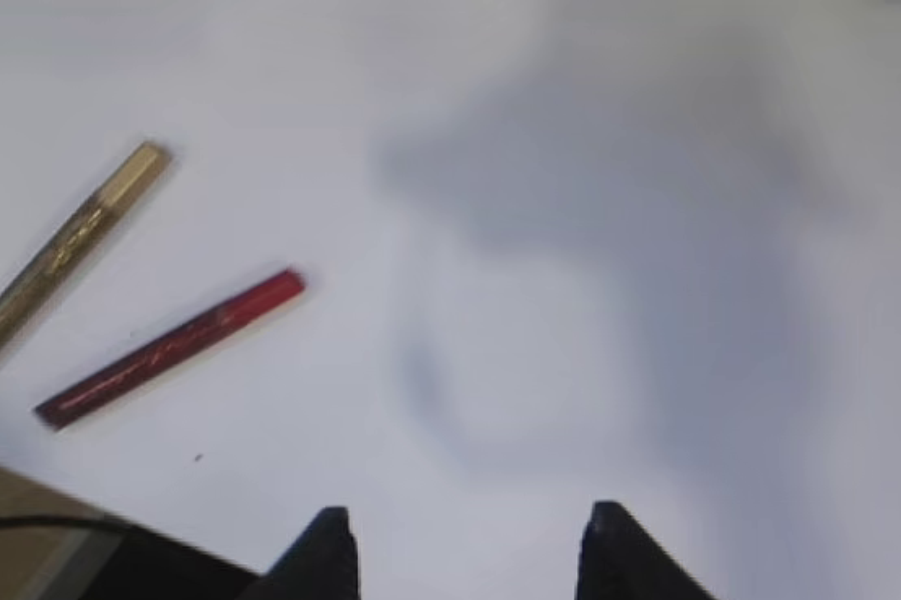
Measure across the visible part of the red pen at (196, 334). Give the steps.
Physical size ≈ 13.0 cm
Endpoints: (45, 420), (300, 276)
Apparent size = √((300 - 45)² + (420 - 276)²) = 293 px
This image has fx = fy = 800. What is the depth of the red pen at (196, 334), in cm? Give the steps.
Depth = focal length × physical size / apparent size = 800 × 13.0 / 293 = 35.5 cm
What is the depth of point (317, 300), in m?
0.34
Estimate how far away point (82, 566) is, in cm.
74.1
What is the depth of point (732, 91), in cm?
32.5
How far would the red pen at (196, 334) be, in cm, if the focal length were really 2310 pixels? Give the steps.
Depth = focal length × physical size / apparent size = 2310 × 13.0 / 293 = 102.5 cm
